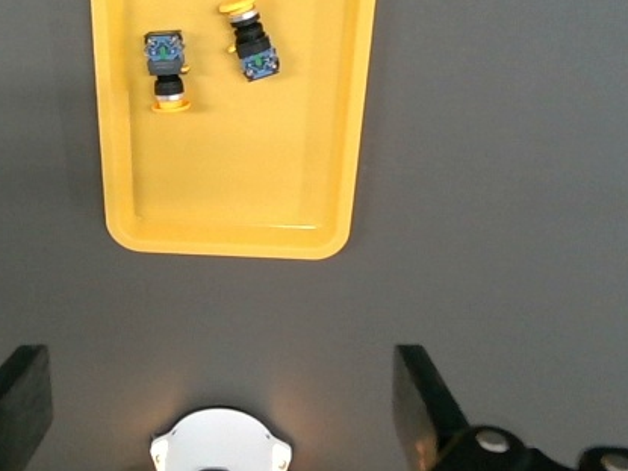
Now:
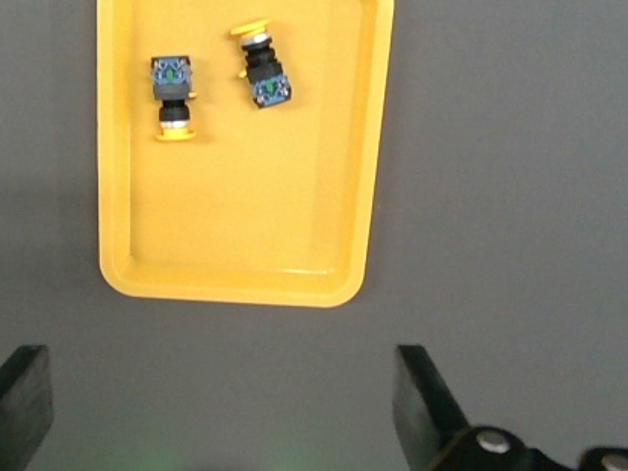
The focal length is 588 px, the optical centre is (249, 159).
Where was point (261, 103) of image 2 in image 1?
[250, 76]
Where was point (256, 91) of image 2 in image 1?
[245, 65]
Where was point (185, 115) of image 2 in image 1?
[179, 89]
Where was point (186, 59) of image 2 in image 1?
[178, 35]
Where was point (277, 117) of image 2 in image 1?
[267, 87]
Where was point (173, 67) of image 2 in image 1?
[165, 44]
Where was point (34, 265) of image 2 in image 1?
[46, 224]
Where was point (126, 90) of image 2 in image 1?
[122, 64]
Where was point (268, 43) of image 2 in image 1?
[256, 19]
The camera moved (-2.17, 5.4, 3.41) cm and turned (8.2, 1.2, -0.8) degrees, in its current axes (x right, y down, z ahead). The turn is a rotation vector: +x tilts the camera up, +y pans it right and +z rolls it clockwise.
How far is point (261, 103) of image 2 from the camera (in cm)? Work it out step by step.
Same point in image 1: (250, 76)
Lens distortion: small
Corrected for the turn = (250, 76) rotated by (-8.2, -1.2, 0.8) degrees = (238, 161)
Parallax in y = 161 - 103 = 58 px
Pixels from centre = 161 - 159 = 2 px
Depth = (focal length * move down - pixels from centre * move ahead) / parallax = (588 * 5.4 - 2 * 3.41) / 58 = (3175.2 - 6.82) / 58 = 3168.38 / 58 = 54.6 cm
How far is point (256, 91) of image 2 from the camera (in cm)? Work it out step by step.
Same point in image 1: (245, 65)
Lens distortion: small
Corrected for the turn = (245, 65) rotated by (-8.2, -1.2, 0.8) degrees = (234, 150)
Parallax in y = 150 - 91 = 59 px
Pixels from centre = 150 - 159 = -9 px
Depth = (focal length * move down - pixels from centre * move ahead) / parallax = (588 * 5.4 - (-9) * 3.41) / 59 = (3175.2 - (-30.69)) / 59 = 3205.89 / 59 = 54.3 cm
